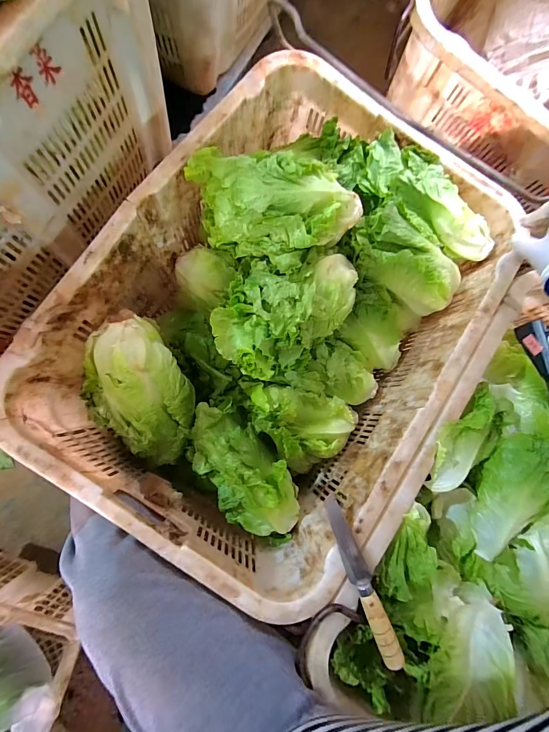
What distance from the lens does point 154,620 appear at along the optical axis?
0.34 meters

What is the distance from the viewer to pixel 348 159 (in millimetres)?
537

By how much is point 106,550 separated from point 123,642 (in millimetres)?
86

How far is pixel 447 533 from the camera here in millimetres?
506

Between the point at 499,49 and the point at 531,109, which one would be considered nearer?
the point at 531,109

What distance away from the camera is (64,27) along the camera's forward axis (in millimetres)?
337

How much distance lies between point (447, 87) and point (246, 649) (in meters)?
0.90

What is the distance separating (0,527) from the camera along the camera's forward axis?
0.69 metres

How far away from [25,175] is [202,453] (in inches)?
16.26

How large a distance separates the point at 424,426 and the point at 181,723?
0.41 m

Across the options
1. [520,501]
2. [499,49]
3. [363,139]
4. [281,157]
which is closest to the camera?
[281,157]

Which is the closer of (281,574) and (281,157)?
(281,157)

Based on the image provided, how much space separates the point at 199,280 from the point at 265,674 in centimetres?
52.6

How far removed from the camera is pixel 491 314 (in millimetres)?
476

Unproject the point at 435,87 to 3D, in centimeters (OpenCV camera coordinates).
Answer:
(29.2, -50.5, 61.0)

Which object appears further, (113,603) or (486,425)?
(486,425)

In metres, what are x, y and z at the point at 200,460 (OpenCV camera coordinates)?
(-0.112, 0.143, 0.508)

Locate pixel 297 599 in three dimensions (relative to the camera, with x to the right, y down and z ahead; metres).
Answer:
(0.027, 0.277, 0.398)

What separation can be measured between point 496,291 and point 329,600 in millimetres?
468

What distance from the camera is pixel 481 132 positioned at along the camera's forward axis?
2.041ft

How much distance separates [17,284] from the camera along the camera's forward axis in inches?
18.47

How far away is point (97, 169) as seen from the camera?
48.2 centimetres

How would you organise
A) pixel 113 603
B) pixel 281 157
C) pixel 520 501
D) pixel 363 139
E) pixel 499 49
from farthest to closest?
pixel 499 49, pixel 363 139, pixel 520 501, pixel 281 157, pixel 113 603
